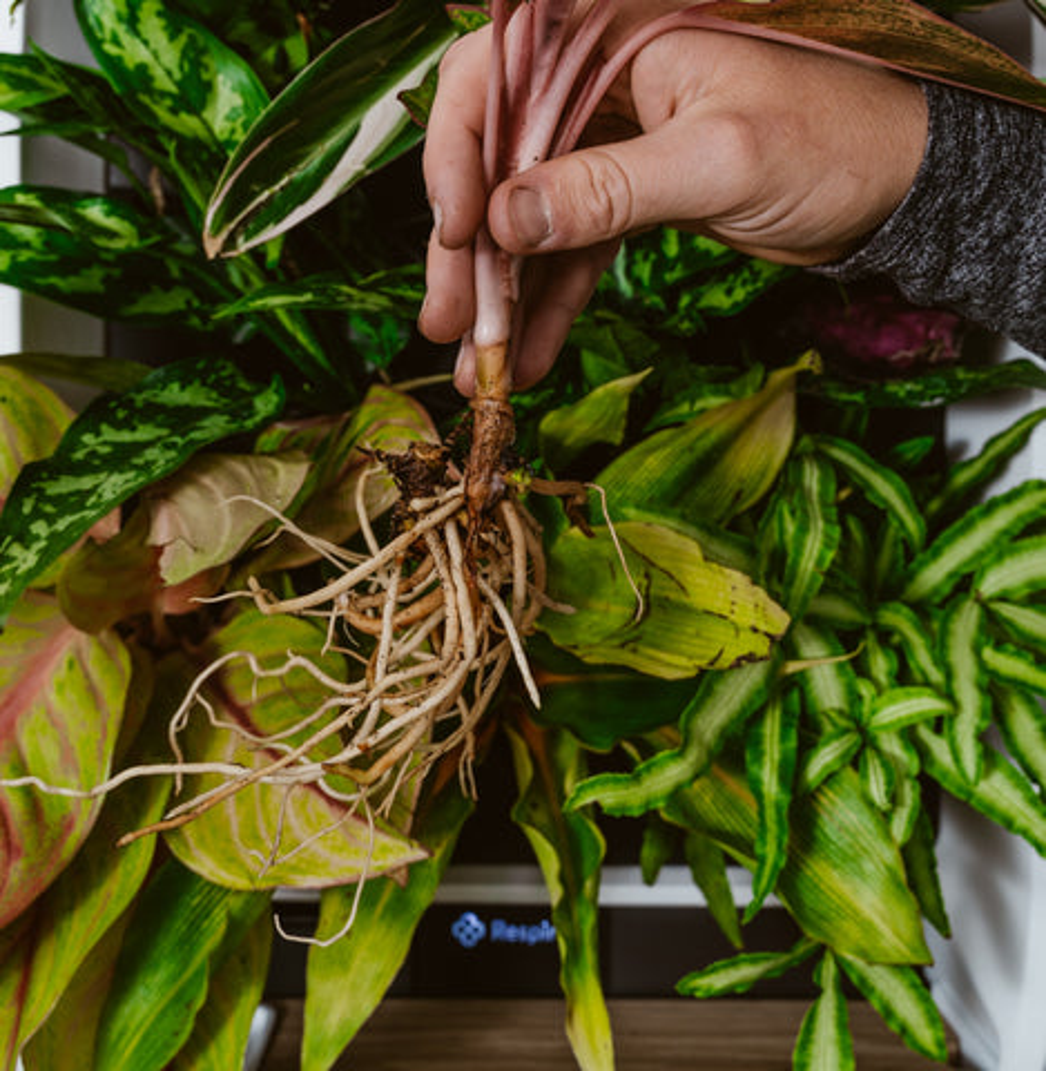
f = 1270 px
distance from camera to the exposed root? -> roughly 32.6 cm
